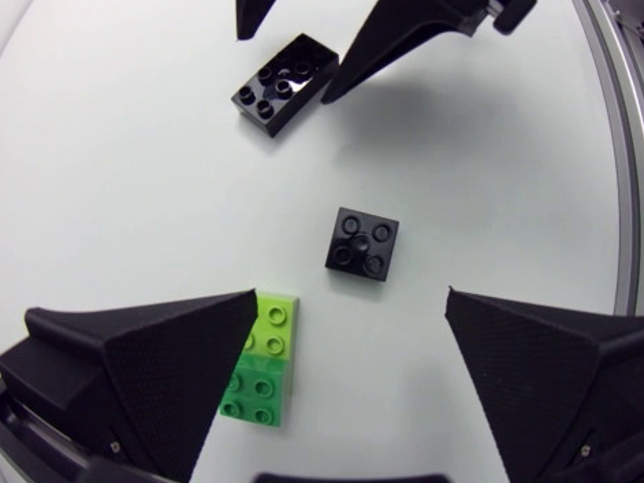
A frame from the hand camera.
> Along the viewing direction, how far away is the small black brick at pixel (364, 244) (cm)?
15.3 centimeters
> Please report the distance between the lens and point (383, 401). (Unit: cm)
16.7 centimeters
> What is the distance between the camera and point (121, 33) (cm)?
19.8 centimeters
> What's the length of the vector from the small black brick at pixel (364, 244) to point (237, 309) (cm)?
7.6 centimeters
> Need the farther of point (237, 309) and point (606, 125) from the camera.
point (606, 125)
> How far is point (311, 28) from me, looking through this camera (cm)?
18.2 centimeters
